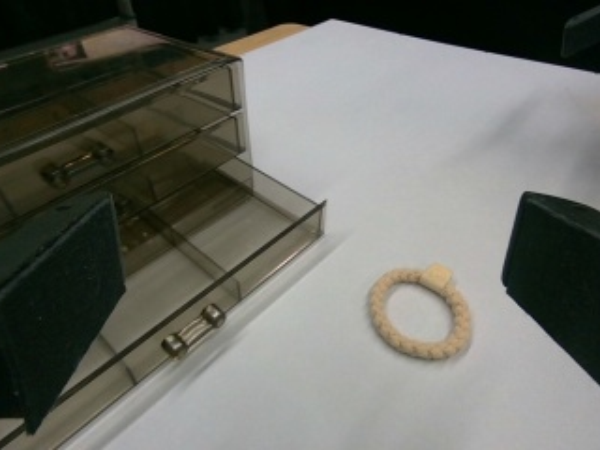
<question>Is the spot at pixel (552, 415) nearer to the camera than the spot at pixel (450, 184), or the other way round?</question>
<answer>the spot at pixel (552, 415)</answer>
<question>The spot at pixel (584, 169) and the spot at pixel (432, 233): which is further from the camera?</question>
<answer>the spot at pixel (584, 169)</answer>
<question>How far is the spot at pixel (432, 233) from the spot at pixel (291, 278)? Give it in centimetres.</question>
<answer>around 10.6 cm</answer>
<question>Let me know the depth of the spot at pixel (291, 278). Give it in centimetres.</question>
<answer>around 25.8 cm</answer>
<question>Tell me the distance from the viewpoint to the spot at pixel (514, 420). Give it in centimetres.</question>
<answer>around 19.0 cm</answer>
